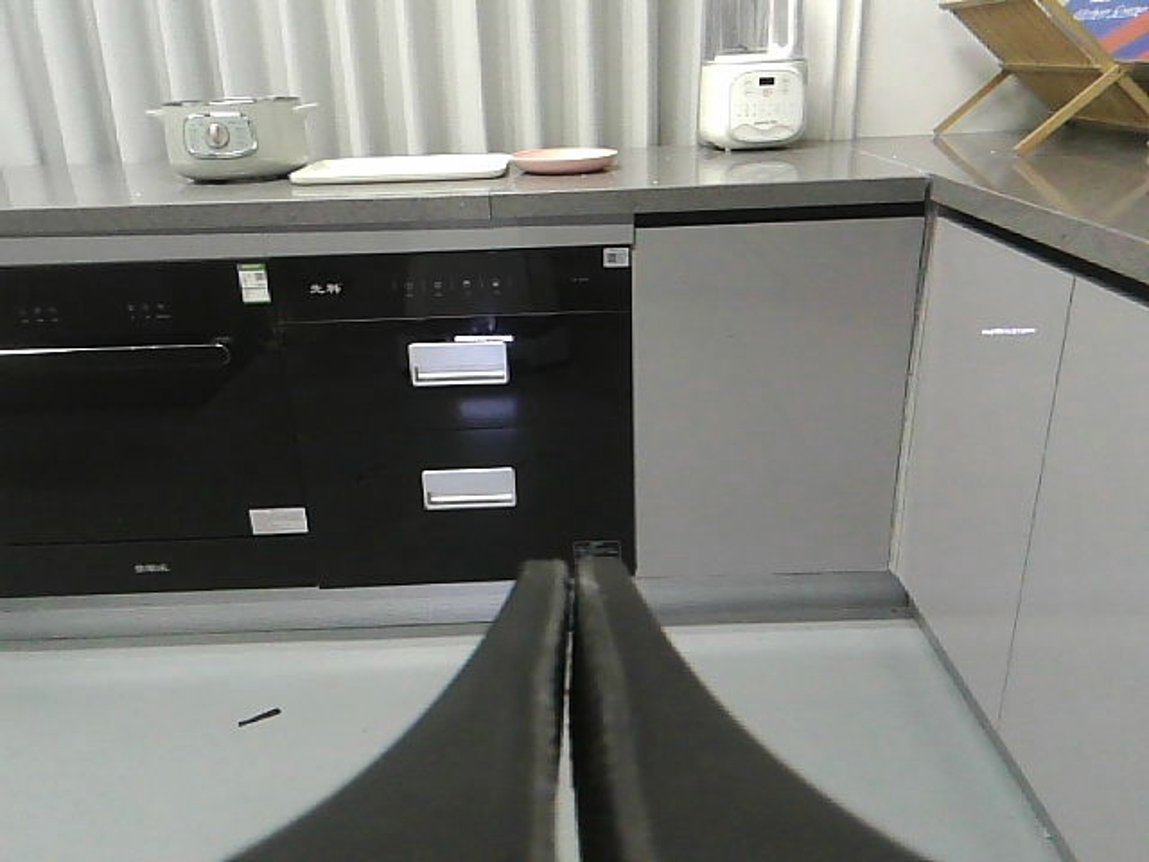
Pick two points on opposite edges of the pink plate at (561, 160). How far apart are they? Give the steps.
True size ≈ 18.1 cm
Opposite edges: (510, 160), (613, 160)
Size in the image = 613 - 510 = 103 px
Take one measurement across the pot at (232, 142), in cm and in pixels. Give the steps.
True size ≈ 14.5 cm
Opposite edges: (230, 97), (235, 178)
Size in the image = sqrt((235 - 230)^2 + (178 - 97)^2) = 81 px
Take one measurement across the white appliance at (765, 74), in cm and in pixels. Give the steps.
True size ≈ 19.7 cm
Opposite edges: (701, 74), (805, 74)
Size in the image = 805 - 701 = 104 px
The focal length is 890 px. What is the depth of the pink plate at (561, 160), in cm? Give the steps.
Depth = focal length * true size / size in the image = 890 * 18.1 / 103 = 156.4 cm
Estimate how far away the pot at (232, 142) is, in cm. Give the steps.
Depth = focal length * true size / size in the image = 890 * 14.5 / 81 = 159.3 cm
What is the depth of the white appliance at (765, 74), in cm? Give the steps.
Depth = focal length * true size / size in the image = 890 * 19.7 / 104 = 168.6 cm
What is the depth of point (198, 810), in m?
1.305
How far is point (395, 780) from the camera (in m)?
0.070
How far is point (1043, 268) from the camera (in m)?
1.053
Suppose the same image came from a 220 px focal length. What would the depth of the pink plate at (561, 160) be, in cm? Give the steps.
Depth = focal length * true size / size in the image = 220 * 18.1 / 103 = 38.7 cm
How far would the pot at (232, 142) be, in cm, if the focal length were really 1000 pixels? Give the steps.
Depth = focal length * true size / size in the image = 1000 * 14.5 / 81 = 179.0 cm
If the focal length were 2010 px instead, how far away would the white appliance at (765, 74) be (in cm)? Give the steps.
Depth = focal length * true size / size in the image = 2010 * 19.7 / 104 = 380.7 cm
